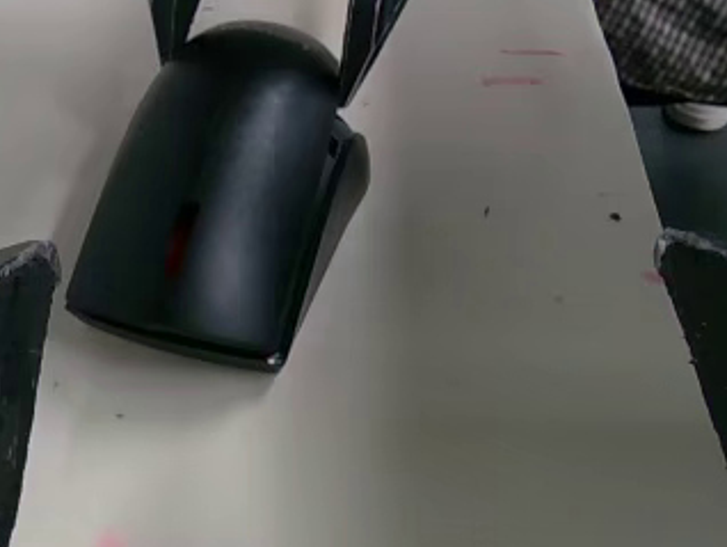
[request] Please report the distance between the lens and pixel (250, 303). In metres, please.
[reply] 0.212 meters
[request] Please report the distance between the lens and pixel (414, 85). In metres, please.
[reply] 0.309 meters
[request] Please report the distance between the lens and pixel (188, 355). In metres, please.
[reply] 0.215 meters
